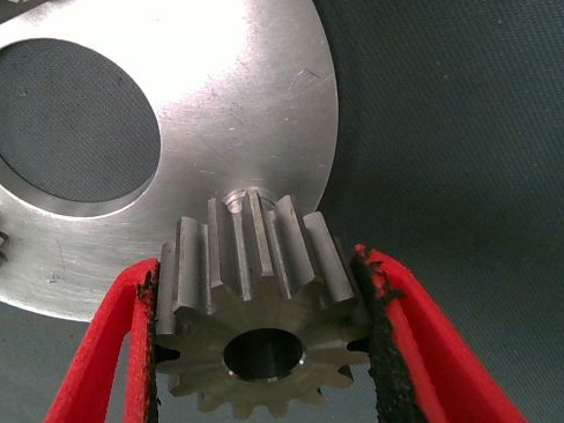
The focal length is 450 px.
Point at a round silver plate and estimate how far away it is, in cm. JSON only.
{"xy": [225, 50], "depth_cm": 10.1}
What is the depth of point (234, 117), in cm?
10.9
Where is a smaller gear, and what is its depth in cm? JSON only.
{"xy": [257, 321], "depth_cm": 8.0}
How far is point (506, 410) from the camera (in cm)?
5.9
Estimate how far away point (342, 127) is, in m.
0.114
